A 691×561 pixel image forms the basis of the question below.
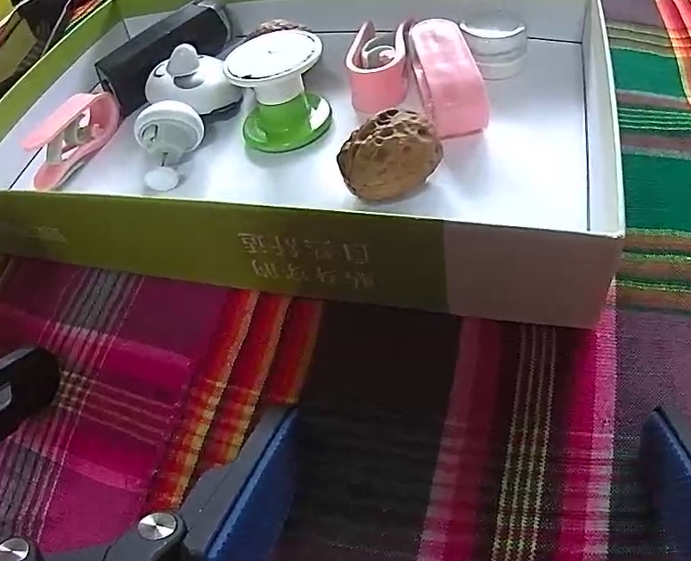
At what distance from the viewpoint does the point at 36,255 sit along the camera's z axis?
0.599 feet

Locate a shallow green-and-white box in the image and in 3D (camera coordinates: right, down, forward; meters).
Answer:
(385, 272), at (0.009, -0.002, 0.127)

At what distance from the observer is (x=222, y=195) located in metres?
0.18

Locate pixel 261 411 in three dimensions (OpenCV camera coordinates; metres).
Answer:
(-0.022, 0.032, 0.132)

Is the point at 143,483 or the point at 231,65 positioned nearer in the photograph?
the point at 143,483

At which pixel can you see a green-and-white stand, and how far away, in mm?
(283,104), 180 mm

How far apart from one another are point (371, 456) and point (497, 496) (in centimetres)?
3.0

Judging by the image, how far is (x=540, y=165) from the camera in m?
0.16

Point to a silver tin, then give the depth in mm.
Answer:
[494, 44], 183 mm

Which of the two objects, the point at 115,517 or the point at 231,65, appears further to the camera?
the point at 231,65

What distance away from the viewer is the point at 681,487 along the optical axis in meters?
0.08

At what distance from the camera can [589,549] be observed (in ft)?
0.32

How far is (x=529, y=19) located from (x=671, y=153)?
0.274 feet

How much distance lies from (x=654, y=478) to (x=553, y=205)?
0.09 metres

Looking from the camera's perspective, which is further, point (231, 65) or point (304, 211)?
point (231, 65)

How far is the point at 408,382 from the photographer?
12.9cm

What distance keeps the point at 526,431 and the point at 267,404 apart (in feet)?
0.20

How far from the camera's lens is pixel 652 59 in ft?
0.64

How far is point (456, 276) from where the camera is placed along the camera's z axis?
0.12 meters

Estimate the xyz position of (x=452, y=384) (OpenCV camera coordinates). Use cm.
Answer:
(2.5, 2.5, 12.7)
